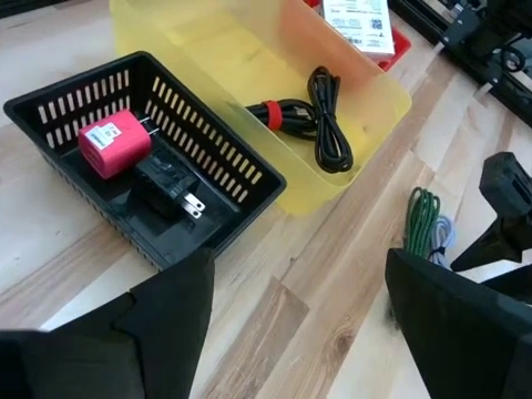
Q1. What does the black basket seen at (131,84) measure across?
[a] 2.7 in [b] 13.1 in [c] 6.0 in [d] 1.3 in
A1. c

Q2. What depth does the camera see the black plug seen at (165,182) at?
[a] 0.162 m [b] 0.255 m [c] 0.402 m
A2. b

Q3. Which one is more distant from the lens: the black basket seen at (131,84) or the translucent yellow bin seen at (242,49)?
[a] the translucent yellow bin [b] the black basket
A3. a

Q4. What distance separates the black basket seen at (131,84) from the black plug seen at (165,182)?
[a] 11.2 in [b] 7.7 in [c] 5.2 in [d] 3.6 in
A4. d

